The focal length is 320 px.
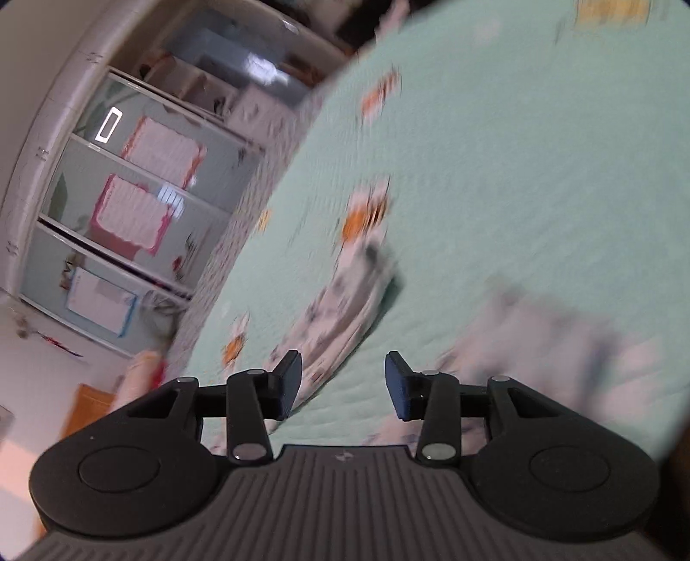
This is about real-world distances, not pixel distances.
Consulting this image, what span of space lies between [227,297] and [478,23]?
2.509 ft

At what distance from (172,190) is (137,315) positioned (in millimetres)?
1058

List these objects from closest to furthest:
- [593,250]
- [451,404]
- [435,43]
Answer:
[451,404] → [593,250] → [435,43]

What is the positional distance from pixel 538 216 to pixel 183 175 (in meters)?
2.491

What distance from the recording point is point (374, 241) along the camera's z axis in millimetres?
313

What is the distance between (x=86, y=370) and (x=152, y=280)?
0.966 m

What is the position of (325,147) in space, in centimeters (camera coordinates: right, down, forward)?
(-4.6, -28.4, 63.3)

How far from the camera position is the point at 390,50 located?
0.599 m

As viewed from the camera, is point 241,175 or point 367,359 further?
point 241,175

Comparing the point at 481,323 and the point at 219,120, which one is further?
the point at 219,120

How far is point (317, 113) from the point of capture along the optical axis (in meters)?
0.892

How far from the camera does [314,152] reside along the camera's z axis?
2.283ft

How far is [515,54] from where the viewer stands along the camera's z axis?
24.3 centimetres

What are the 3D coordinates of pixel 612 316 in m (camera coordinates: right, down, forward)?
(0.125, 0.016, 0.113)

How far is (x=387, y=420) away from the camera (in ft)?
0.651

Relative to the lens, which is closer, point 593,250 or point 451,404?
point 451,404

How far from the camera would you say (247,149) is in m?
2.257

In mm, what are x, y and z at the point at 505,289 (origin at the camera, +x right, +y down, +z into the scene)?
(92, 4, 173)

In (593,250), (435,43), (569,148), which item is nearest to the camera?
(593,250)

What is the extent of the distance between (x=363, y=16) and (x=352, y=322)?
6.023ft

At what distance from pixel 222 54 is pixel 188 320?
267.5cm

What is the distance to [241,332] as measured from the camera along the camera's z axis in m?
0.549

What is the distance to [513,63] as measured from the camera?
0.241m
